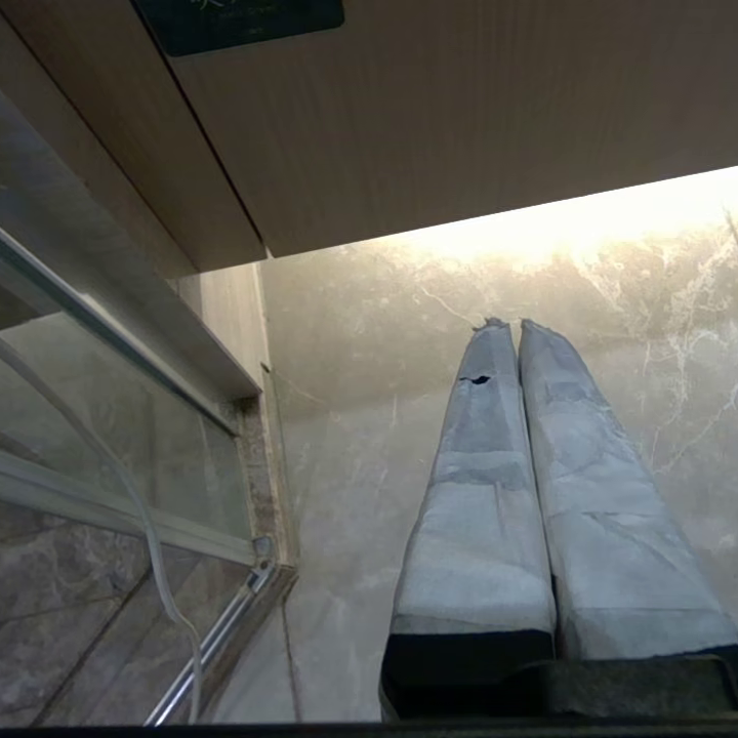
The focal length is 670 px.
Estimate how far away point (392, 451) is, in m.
0.696
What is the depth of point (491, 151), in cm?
48.5
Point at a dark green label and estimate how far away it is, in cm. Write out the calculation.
Location: (194, 32)
Opposite edges: (150, 28), (332, 28)
Apparent size = 332 - 150 = 182 px
Real size ~ 9.1 cm
Depth = focal length * real size / apparent size = 670 * 9.1 / 182 = 33.5 cm
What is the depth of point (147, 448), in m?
0.439
